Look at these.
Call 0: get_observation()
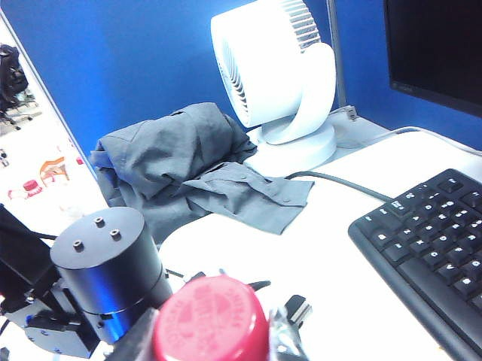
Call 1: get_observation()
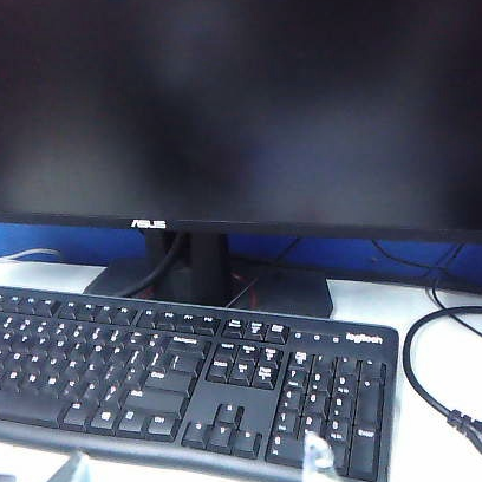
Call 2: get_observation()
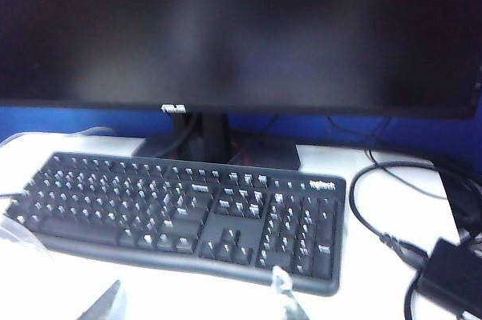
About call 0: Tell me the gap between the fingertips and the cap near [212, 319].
0.8 cm
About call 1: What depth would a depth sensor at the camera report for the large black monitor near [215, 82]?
35.1 cm
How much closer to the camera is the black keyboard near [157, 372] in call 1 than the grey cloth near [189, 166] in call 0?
8.4 cm
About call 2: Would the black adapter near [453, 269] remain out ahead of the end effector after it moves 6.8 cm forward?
yes
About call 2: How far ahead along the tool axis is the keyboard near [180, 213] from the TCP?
26.4 cm
